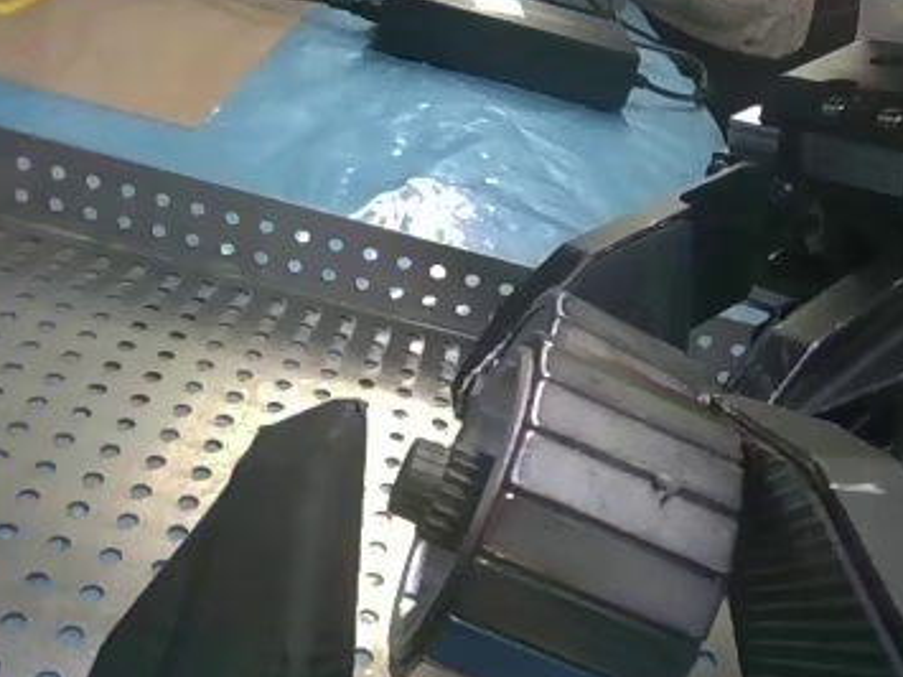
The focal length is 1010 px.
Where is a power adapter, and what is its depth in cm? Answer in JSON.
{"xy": [436, 19], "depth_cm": 77.9}
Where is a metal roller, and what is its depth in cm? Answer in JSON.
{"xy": [578, 515], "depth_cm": 9.4}
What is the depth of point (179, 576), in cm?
7.8
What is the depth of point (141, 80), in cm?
59.6
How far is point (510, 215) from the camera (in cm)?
55.6
